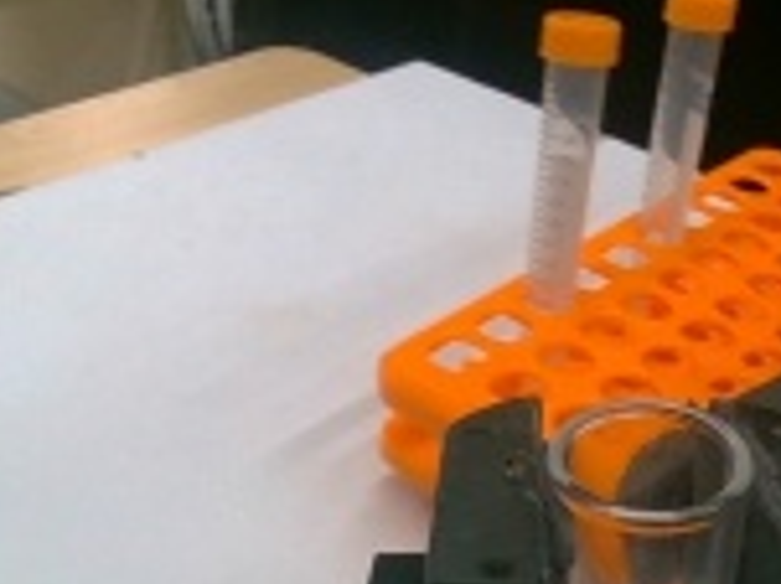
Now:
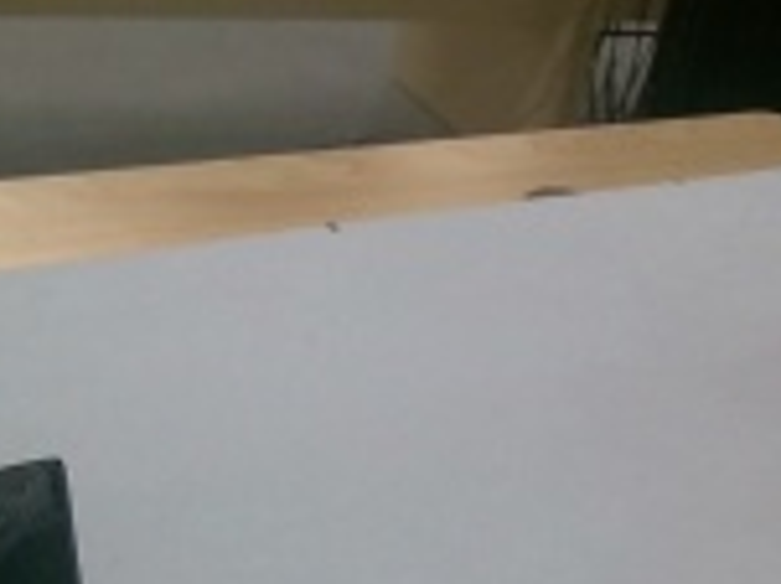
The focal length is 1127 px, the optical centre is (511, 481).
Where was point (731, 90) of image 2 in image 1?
[322, 22]
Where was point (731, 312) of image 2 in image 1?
[183, 298]
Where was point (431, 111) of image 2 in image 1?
[39, 105]
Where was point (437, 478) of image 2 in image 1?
out of view
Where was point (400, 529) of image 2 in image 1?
out of view
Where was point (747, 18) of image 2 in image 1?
out of view
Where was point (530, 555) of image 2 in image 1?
out of view
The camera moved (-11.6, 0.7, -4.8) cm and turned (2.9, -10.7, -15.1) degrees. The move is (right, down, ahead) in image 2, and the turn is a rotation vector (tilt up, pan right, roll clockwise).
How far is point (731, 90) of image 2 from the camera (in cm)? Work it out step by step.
Same point in image 1: (322, 22)
Lens distortion: small
Corrected for the turn = (322, 22) rotated by (-2.9, 10.7, 15.1) degrees = (649, 83)
Disparity in x = 649 - 731 = -82 px
Pixels from centre = 649 - 511 = 138 px
Depth = (focal length × move right - pixels from centre × move ahead) / disparity = (1127 × (-11.6) - 138 × (-4.8)) / (-82) = (-13073.2 - (-662.4)) / (-82) = -12410.8 / (-82) = 151.4 cm
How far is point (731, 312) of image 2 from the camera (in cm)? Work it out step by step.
Same point in image 1: (183, 298)
Lens distortion: small
Corrected for the turn = (183, 298) rotated by (-2.9, 10.7, 15.1) degrees = (450, 312)
Disparity in x = 450 - 731 = -281 px
Pixels from centre = 450 - 511 = -61 px
Depth = (focal length × move right - pixels from centre × move ahead) / disparity = (1127 × (-11.6) - (-61) × (-4.8)) / (-281) = (-13073.2 - 292.8) / (-281) = -13366 / (-281) = 47.6 cm
